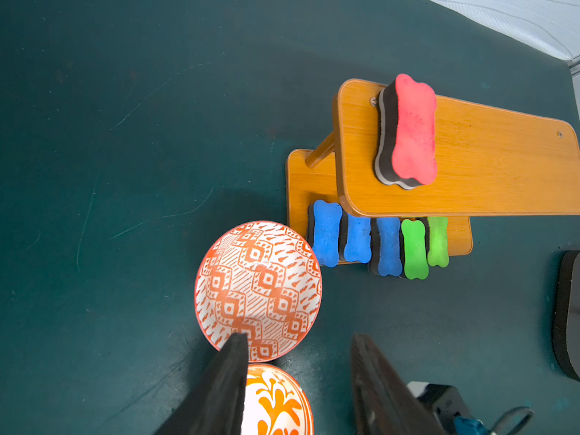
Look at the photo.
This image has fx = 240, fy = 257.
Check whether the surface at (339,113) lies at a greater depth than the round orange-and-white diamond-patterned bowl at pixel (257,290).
No.
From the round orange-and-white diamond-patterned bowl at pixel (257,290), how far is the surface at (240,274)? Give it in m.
I'd say 0.025 m.
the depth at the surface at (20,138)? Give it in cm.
The camera is 23.7 cm from the surface at (20,138).
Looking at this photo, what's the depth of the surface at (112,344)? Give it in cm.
I'd estimate 23.8 cm.
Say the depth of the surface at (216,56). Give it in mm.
I'd estimate 298 mm.
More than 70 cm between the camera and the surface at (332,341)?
No.
